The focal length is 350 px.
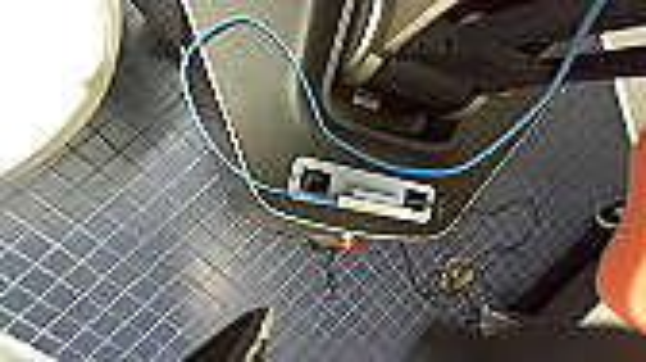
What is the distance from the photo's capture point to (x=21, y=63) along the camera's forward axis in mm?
245

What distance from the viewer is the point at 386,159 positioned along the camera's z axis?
0.473 metres

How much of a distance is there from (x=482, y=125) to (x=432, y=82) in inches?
7.20

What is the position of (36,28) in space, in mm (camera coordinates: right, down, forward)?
(-193, -111, 236)

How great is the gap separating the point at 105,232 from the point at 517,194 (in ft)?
3.649

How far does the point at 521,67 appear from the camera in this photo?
32.1cm

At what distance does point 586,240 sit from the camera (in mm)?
1235

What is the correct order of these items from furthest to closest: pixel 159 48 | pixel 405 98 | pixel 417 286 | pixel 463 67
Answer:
pixel 417 286, pixel 159 48, pixel 405 98, pixel 463 67

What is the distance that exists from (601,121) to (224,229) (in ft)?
4.012

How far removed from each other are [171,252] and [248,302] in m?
0.219

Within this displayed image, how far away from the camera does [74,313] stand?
2.298 feet

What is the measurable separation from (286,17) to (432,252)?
802 millimetres

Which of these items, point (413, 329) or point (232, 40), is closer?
point (232, 40)

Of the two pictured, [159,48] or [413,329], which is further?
[413,329]

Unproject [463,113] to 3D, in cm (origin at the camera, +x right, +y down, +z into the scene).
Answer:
(18.6, -9.9, 44.1)

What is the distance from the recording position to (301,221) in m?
0.440

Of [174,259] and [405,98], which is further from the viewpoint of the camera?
[174,259]

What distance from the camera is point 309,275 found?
0.873 meters

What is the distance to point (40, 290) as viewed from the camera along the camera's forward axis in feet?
2.198

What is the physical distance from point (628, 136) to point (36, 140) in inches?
62.15

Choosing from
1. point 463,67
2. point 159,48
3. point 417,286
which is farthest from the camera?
point 417,286

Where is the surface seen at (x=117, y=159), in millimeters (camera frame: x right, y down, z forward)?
(-386, -59, 662)

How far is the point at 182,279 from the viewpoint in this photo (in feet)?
2.484
